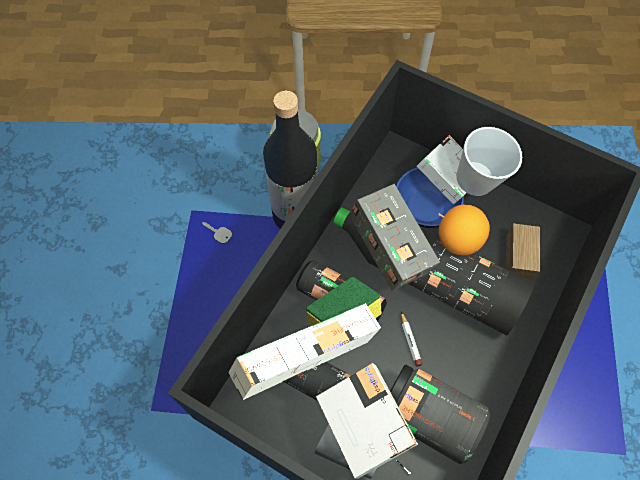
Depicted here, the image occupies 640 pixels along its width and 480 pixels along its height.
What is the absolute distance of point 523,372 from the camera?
94.7 centimetres

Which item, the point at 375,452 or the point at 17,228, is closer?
the point at 375,452

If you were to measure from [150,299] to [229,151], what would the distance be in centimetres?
29.7

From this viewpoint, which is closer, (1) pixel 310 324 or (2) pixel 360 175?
(1) pixel 310 324

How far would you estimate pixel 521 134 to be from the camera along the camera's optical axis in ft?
3.161

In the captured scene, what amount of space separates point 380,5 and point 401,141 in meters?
0.841

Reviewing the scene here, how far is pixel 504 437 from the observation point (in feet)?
2.782

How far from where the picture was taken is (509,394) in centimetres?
93.3

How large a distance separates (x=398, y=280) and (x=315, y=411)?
23.0 cm

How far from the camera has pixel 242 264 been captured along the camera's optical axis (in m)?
1.028

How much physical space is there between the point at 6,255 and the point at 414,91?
71.2 cm

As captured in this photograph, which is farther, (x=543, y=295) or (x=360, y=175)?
(x=360, y=175)

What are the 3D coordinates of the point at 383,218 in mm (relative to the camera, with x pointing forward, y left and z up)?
(888, -89, 30)

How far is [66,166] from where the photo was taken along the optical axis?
1.110 meters

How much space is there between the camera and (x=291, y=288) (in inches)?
39.63

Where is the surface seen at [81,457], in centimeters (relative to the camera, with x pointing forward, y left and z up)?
(90.0, 33.8, -30.8)

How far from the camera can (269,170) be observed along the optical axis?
899 millimetres

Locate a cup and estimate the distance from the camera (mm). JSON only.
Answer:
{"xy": [489, 158], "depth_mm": 1001}
